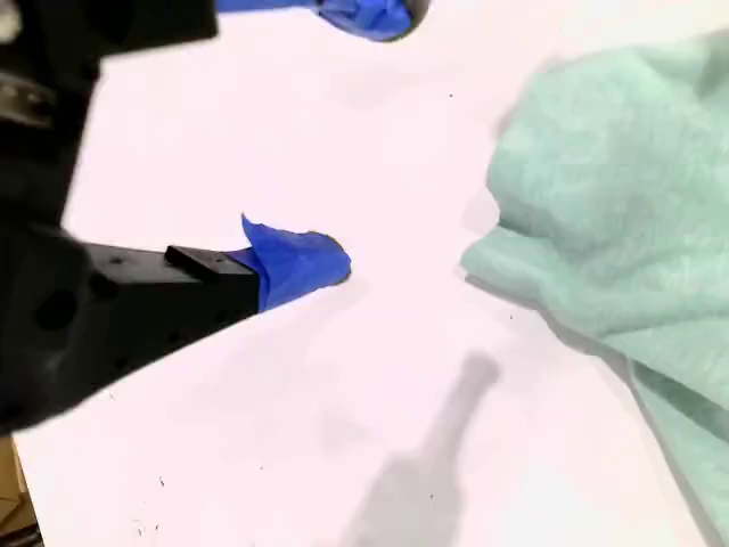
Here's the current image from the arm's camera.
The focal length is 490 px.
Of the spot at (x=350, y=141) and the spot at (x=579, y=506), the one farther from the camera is the spot at (x=350, y=141).
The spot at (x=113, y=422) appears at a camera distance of 33.6 centimetres.
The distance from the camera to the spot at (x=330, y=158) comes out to 31.3 centimetres.
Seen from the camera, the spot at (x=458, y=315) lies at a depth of 21.8 centimetres.
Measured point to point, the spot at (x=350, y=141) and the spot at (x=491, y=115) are 9.6 centimetres apart.
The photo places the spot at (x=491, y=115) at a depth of 25.2 centimetres.
